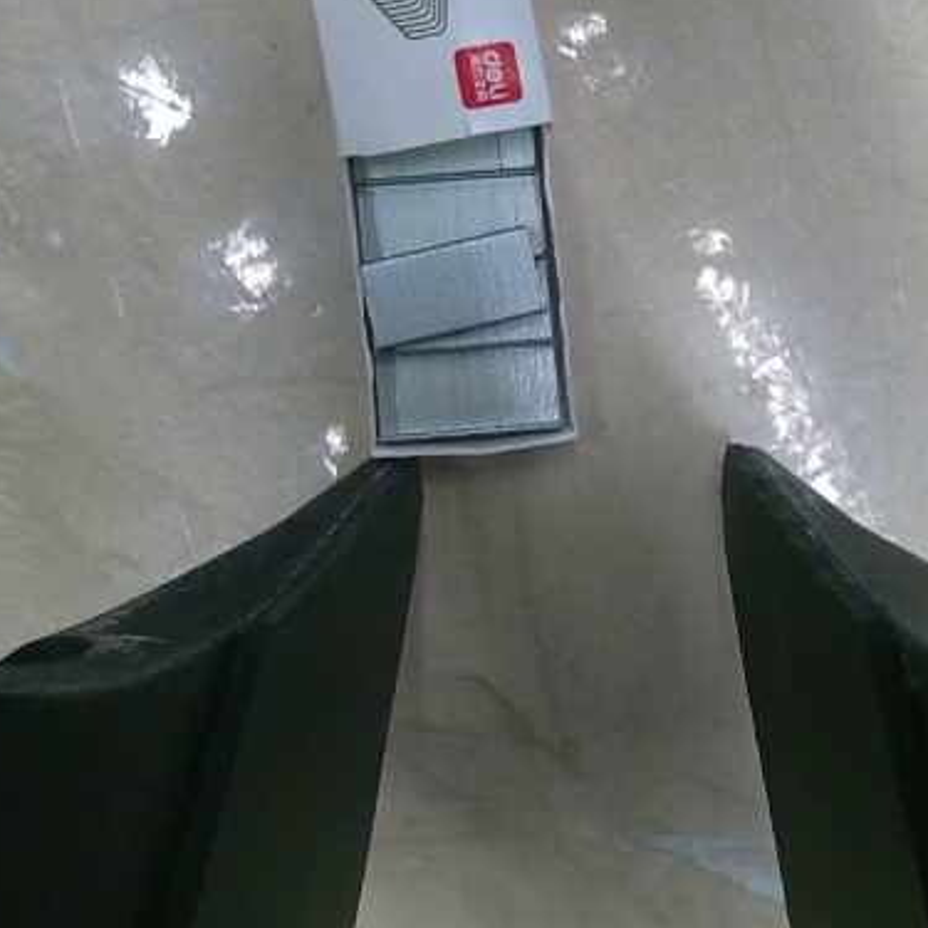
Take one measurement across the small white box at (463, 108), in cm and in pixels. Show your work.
Physical span ≈ 3.3 cm
Endpoints: (338, 128), (548, 96)
Span in pixels = √((548 − 338)² + (128 − 96)²) = 212 px
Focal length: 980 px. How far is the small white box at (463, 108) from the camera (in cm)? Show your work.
Depth = focal length × physical span ÷ span in pixels = 980 × 3.3 ÷ 212 = 15.3 cm
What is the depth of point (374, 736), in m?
0.12
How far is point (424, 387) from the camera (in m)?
0.15
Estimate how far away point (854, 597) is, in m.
0.09
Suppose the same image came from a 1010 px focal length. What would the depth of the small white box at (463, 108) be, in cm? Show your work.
Depth = focal length × physical span ÷ span in pixels = 1010 × 3.3 ÷ 212 = 15.7 cm
